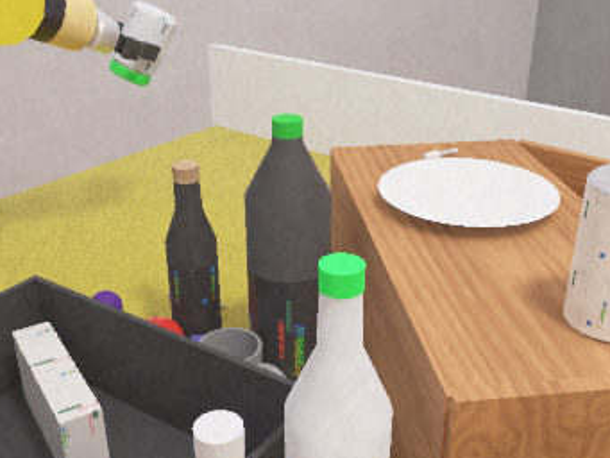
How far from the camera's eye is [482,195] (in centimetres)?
80.2

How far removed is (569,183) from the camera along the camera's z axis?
0.943 m

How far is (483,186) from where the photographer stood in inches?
32.44

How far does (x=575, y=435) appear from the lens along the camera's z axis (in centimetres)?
52.4

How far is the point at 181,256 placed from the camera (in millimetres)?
851

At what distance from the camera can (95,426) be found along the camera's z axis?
0.678 meters

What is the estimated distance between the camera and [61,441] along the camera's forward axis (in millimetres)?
667

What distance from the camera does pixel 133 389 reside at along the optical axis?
79.7 cm

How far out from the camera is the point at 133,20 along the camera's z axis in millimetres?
996
